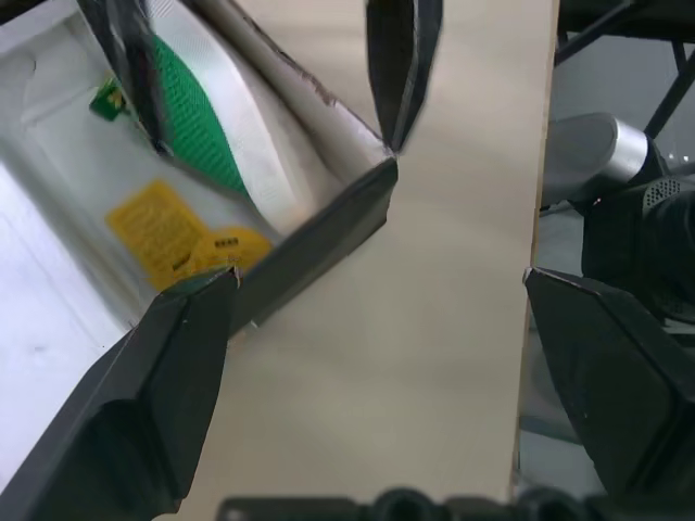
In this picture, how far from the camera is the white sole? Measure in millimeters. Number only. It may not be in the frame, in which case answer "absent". 169
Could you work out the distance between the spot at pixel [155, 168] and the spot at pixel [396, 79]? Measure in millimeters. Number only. 141
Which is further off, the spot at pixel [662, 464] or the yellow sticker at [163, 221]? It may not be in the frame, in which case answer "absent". yellow sticker at [163, 221]
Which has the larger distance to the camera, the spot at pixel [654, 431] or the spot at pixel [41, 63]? spot at pixel [41, 63]
